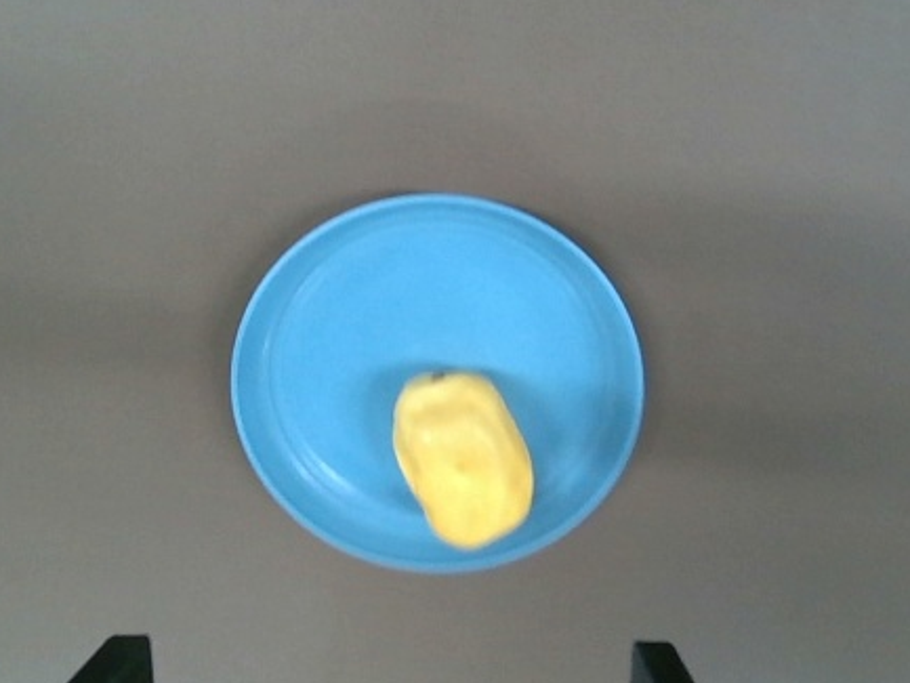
Question: Claim one: the blue plate at <417, 284> is longer than the yellow potato. Claim two: the blue plate at <417, 284> is shorter than the yellow potato. Which one can be accepted, claim one or claim two?
Answer: claim one

Question: Suppose the blue plate at <417, 284> and the yellow potato traded containers that were each made to measure. Which would end up with spare room, the yellow potato or the blue plate at <417, 284>?
Answer: the yellow potato

